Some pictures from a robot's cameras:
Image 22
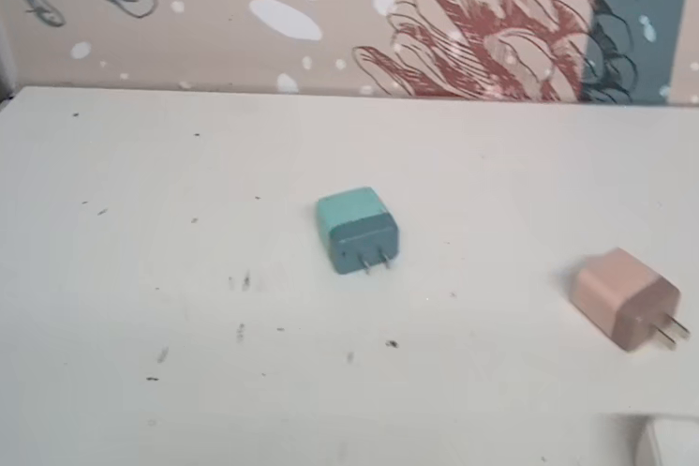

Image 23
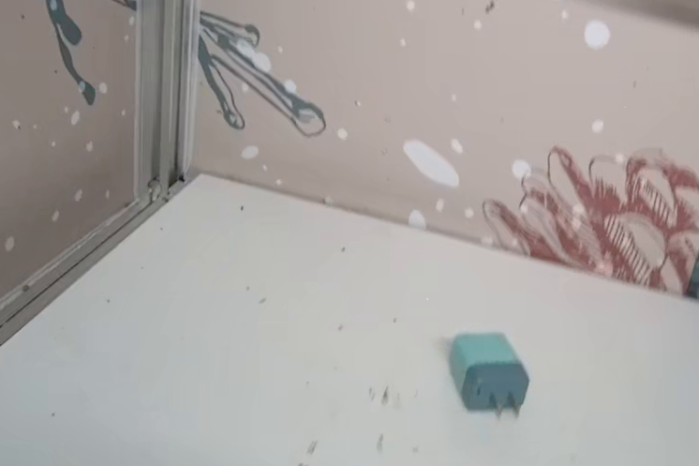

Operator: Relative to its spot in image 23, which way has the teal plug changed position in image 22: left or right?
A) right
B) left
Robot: B
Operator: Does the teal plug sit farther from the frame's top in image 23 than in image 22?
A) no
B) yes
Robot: B
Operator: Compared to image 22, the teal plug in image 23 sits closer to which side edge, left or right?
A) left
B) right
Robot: B
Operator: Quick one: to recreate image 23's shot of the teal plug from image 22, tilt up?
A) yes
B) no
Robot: A
